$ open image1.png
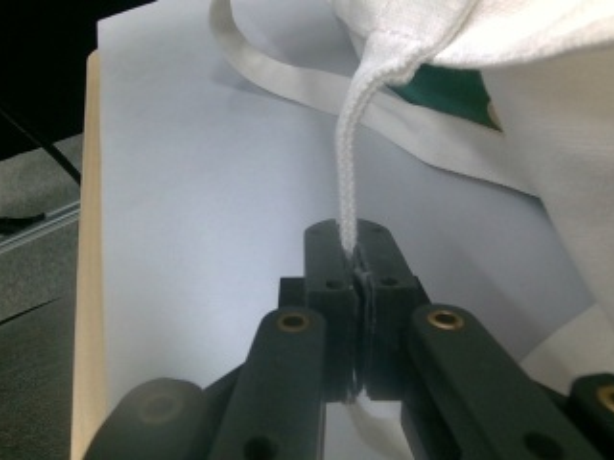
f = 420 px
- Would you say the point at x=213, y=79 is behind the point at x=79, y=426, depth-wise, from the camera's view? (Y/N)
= Y
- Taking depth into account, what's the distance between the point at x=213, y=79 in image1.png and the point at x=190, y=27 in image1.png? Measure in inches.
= 3.8
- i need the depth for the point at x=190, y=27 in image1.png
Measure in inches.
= 13.8
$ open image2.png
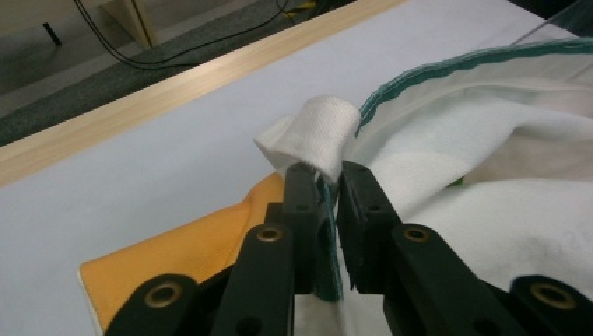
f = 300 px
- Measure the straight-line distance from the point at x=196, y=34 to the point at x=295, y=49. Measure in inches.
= 51.0
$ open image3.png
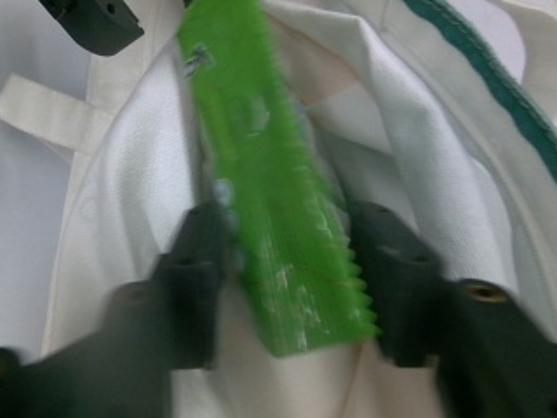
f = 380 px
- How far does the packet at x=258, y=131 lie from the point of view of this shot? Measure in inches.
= 3.8
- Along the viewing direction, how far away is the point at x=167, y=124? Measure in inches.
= 4.6
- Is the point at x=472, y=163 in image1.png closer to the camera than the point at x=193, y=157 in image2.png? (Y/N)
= Y
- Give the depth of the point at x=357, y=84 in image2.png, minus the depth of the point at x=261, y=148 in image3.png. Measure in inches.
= 11.1
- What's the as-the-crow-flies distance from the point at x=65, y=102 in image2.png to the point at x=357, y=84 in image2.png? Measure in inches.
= 50.1
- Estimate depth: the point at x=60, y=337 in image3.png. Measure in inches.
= 3.5
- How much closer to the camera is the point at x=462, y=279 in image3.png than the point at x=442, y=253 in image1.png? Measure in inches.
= 3.6
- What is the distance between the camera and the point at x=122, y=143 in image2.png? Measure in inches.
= 12.2
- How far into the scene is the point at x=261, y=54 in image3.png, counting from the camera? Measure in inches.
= 3.9
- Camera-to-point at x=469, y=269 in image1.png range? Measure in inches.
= 6.3
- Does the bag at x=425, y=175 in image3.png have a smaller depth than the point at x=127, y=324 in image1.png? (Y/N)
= Y
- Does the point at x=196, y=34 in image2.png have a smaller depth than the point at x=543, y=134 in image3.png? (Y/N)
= N
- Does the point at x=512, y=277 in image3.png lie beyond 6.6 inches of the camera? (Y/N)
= N
